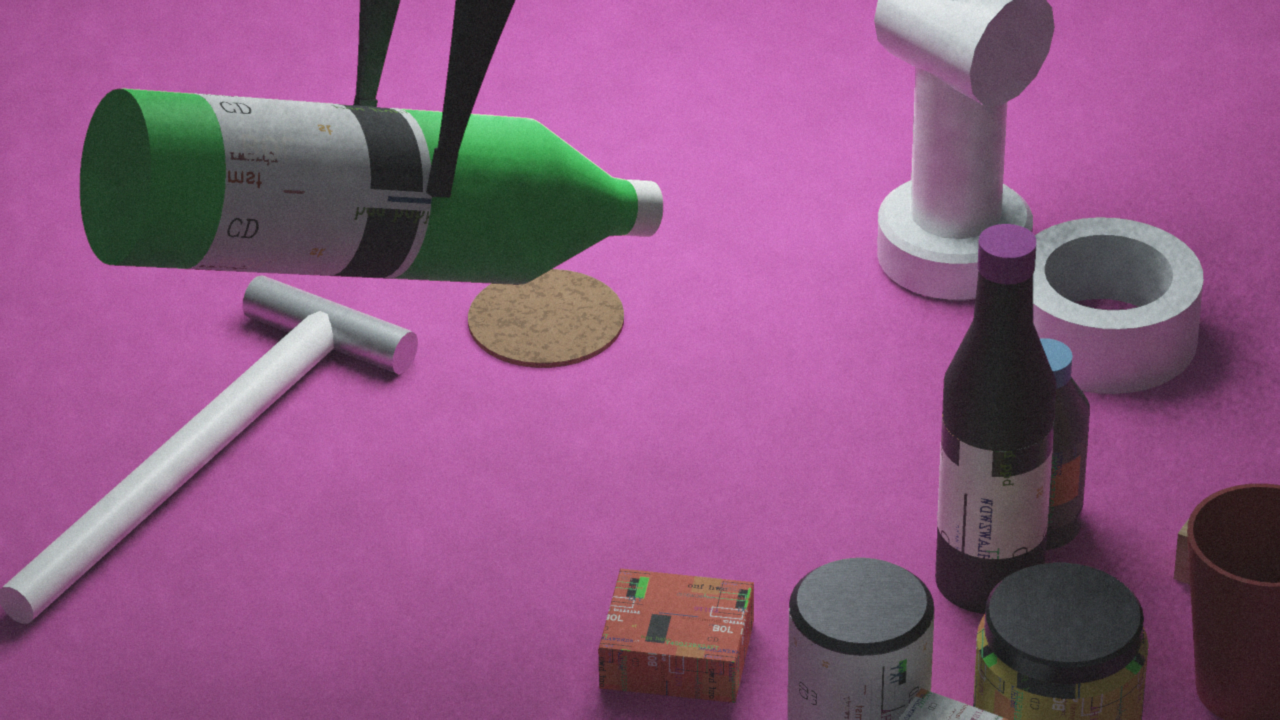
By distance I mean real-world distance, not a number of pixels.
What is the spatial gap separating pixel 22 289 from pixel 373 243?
48.4 centimetres

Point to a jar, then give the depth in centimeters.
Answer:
[1061,647], 194.6 centimeters

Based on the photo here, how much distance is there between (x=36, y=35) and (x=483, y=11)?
76.5 centimetres

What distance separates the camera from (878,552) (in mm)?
2166

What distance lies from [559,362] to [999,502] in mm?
340

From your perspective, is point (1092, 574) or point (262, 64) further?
point (262, 64)

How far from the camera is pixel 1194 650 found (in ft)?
6.739

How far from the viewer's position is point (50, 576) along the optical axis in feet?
6.974

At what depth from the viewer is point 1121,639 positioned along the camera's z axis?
195.1cm

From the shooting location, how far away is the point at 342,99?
253.6 cm

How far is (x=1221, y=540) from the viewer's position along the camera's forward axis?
2048mm

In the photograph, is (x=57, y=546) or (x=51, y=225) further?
(x=51, y=225)

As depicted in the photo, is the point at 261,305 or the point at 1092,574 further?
the point at 261,305

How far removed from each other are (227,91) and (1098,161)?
57.1cm

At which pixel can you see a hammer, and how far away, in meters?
[211,430], 2.225 meters

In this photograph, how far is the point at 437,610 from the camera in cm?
213.2

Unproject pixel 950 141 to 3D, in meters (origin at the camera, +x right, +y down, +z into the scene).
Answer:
(0.185, -0.130, 2.301)

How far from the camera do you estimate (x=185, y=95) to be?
1.925m

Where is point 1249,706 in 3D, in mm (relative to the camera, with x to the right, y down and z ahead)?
(321, 183, 2040)
